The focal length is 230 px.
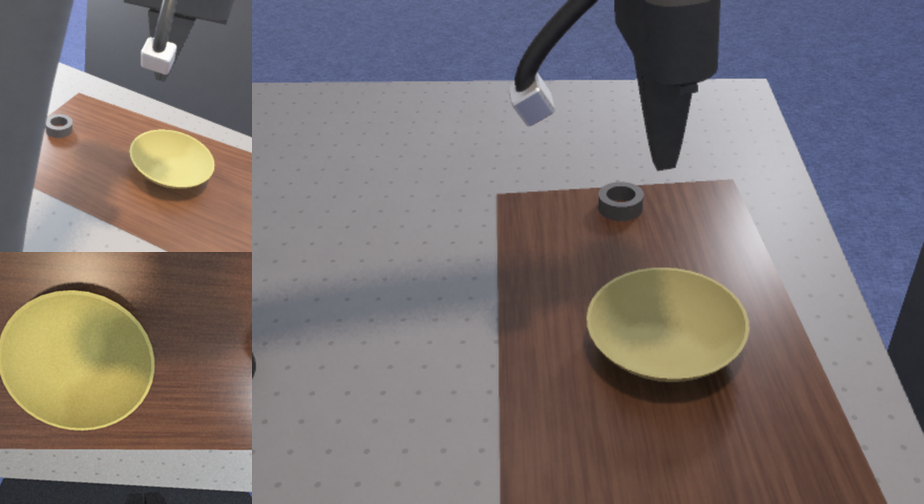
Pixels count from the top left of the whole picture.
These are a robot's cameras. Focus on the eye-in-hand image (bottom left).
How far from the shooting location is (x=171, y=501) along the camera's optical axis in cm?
68.5

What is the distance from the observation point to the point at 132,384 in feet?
0.78

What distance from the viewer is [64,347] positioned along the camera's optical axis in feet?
0.74

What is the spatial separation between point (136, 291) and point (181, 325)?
56 mm

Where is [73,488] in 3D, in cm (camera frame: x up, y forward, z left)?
(-31.7, 66.5, 14.9)

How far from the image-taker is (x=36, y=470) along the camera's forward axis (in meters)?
0.31

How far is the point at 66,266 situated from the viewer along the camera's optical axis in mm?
196

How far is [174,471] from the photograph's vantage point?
0.33m

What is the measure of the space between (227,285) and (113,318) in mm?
109

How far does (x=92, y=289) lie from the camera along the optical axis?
0.678 ft

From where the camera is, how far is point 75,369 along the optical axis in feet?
0.78

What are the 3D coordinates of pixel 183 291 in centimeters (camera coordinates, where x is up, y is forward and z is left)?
(7.9, 21.3, -5.3)

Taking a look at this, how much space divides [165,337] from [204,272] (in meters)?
0.07

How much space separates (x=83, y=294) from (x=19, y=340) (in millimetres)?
75
